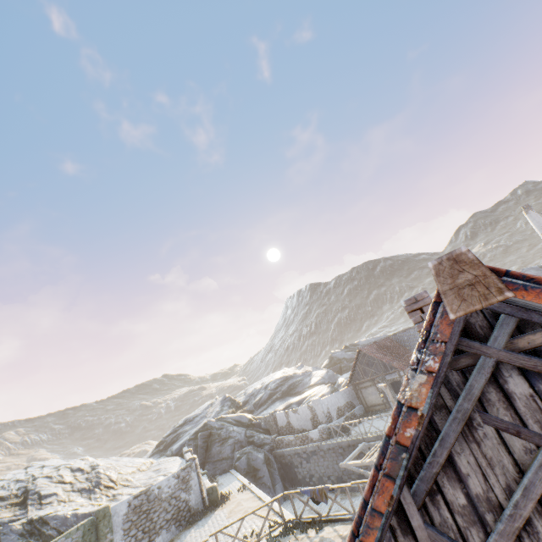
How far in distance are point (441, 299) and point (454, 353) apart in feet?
2.49

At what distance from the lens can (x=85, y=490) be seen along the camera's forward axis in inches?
762

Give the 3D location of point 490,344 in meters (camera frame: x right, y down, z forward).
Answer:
(1.49, 0.50, 1.84)

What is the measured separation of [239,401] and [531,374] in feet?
138

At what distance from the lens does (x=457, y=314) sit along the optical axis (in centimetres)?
142

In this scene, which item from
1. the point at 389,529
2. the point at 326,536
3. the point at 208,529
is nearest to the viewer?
the point at 389,529

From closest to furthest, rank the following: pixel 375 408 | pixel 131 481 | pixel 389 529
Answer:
pixel 389 529 < pixel 131 481 < pixel 375 408

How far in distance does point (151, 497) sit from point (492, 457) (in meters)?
20.2

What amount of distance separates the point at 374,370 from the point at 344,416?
5.09 meters

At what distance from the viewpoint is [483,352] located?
185 cm

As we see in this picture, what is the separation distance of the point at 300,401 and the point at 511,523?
34.7 metres

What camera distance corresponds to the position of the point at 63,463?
2308cm

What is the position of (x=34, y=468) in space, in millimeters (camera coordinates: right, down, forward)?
(-19652, 16418, 22500)

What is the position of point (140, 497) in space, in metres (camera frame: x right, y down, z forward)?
(-7.42, 12.84, 15.36)

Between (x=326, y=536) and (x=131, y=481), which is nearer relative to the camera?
(x=326, y=536)

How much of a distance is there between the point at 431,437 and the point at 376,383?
27.2m

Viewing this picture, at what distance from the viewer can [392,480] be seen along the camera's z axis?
152 centimetres

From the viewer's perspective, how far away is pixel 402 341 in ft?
98.8

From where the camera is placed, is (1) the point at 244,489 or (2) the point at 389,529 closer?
(2) the point at 389,529

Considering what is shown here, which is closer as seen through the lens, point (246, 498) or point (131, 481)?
point (246, 498)

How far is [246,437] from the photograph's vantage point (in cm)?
2770

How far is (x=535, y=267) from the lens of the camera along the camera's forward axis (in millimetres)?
30844

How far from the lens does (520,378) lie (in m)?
1.76
